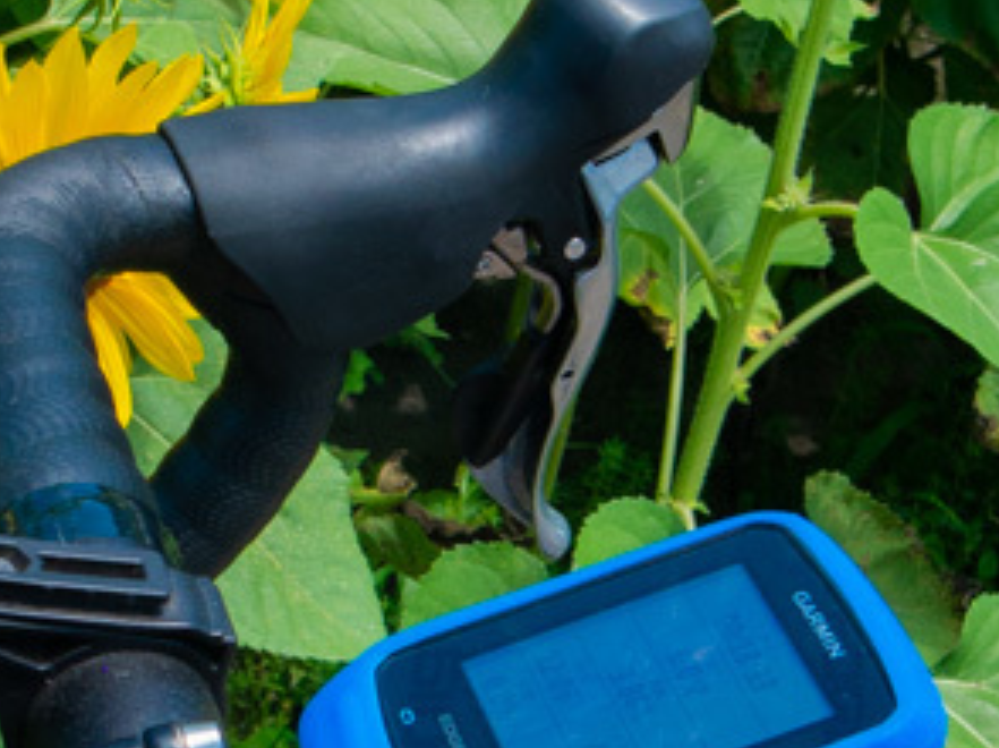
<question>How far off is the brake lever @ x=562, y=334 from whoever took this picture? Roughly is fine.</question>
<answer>Approximately 83 centimeters.</answer>
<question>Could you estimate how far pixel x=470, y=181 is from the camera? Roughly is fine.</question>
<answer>About 79 centimeters from the camera.</answer>
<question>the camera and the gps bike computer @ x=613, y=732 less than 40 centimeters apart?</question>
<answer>No</answer>
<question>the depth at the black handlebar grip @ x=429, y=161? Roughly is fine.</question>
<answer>79 centimeters.</answer>
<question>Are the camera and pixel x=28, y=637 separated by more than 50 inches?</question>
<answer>No</answer>
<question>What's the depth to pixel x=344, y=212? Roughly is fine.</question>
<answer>It's about 79 centimeters away.</answer>
